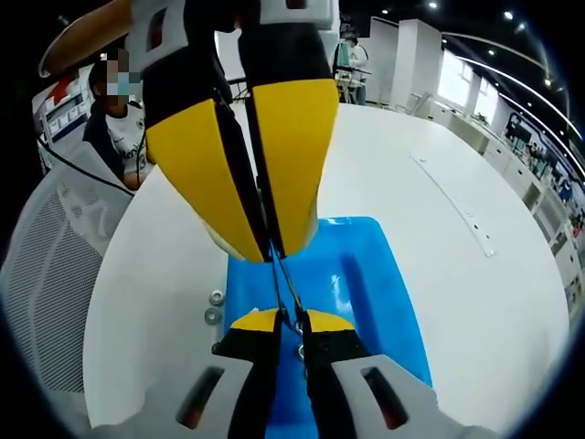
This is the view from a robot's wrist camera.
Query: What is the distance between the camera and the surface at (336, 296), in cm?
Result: I'd say 16.2 cm.
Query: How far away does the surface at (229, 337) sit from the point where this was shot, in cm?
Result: Maybe 7.2 cm.
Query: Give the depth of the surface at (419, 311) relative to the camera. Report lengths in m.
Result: Looks like 0.149 m.
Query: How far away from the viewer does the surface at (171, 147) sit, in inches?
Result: About 1.5 in.
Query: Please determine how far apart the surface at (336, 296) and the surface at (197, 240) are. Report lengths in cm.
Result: Roughly 16.1 cm in a straight line.
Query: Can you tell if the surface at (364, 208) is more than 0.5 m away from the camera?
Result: no
